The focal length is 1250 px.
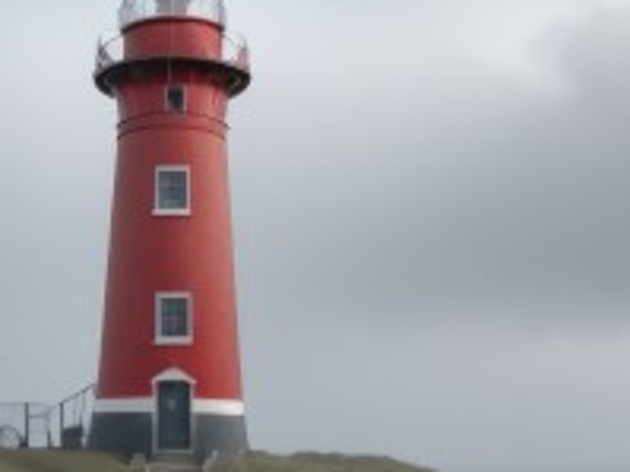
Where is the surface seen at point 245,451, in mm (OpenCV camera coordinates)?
(-2057, 6299, 36267)

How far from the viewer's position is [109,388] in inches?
1381

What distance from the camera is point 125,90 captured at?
1402 inches

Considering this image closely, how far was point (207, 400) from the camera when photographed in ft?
114

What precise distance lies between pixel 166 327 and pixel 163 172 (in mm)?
4364

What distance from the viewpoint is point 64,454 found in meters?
33.7

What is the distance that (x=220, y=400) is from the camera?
35.1 metres

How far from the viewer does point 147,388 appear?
34.5 meters

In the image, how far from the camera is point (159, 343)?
34.5 m

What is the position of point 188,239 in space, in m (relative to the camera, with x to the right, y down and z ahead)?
(-3.58, 0.09, 34.91)

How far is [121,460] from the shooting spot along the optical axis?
3399 centimetres

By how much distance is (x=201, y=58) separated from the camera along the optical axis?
34390 mm

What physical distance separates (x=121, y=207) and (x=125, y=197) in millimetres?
308

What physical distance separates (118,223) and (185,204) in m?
2.17

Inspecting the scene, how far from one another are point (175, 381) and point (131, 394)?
133cm

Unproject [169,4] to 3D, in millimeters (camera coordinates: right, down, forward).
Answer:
(-4098, -6445, 34844)

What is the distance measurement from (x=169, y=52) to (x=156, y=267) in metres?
5.97
